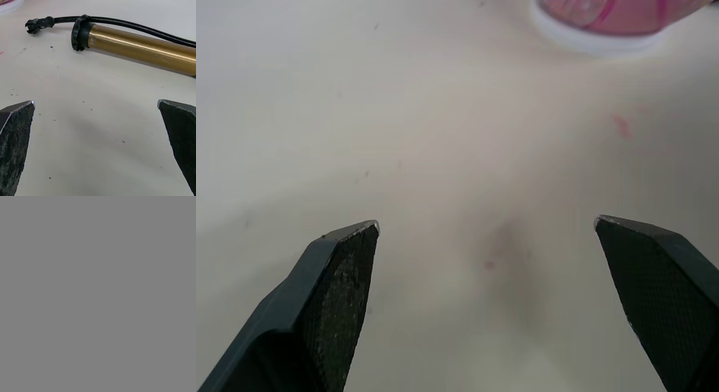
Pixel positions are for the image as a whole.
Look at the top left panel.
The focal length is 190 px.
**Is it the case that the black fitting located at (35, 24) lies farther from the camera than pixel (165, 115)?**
yes

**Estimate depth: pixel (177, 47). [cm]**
The depth is 22.8 cm.

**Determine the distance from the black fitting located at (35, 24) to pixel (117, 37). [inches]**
About 5.0 in apart.

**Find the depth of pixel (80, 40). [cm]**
Depth: 24.5 cm.

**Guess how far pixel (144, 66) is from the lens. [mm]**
243 mm or so.

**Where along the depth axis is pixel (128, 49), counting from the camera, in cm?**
It's 23.5 cm away.

